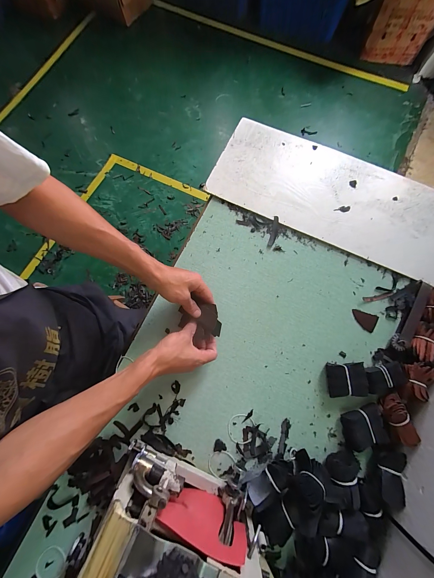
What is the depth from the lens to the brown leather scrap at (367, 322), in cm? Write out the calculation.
Opposite edges: (351, 311), (378, 318)
Physical size across the line of sight: about 5.9 cm
Size in pixels = sqrt((378 - 351)^2 + (318 - 311)^2) = 28 px
Focal length: about 230 px
Distance = focal length * physical size / size in pixels = 230 * 5.9 / 28 = 48.5 cm
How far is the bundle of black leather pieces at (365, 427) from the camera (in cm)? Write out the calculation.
Opposite edges: (351, 410), (364, 450)
Physical size across the line of sight: about 7.9 cm
Size in pixels = sqrt((364 - 351)^2 + (450 - 410)^2) = 42 px
Distance = focal length * physical size / size in pixels = 230 * 7.9 / 42 = 43.3 cm
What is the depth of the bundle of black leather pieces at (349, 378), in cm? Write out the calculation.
Opposite edges: (326, 380), (367, 380)
Physical size across the line of sight: about 8.0 cm
Size in pixels = 367 - 326 = 41 px
Distance = focal length * physical size / size in pixels = 230 * 8.0 / 41 = 44.9 cm
